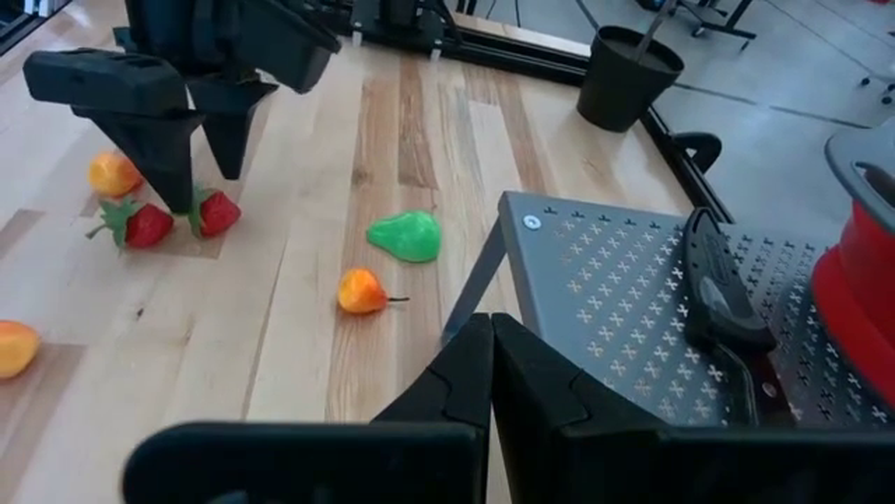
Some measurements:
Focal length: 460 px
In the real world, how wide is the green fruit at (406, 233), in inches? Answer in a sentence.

To grasp the green fruit at (406, 233), the gripper must open about 1.5 inches.

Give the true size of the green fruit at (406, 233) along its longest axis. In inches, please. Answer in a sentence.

The longest measurement of the green fruit at (406, 233) is around 2.3 inches.

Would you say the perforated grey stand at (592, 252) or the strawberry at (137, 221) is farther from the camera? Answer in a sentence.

Between the perforated grey stand at (592, 252) and the strawberry at (137, 221), the more distant from the lens is the strawberry.

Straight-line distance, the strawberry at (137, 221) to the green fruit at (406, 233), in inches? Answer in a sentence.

The direct distance between the strawberry at (137, 221) and the green fruit at (406, 233) works out to 7.3 inches.

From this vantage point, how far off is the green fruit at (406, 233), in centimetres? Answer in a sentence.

Measured from the camera, the green fruit at (406, 233) is 36.9 centimetres away.

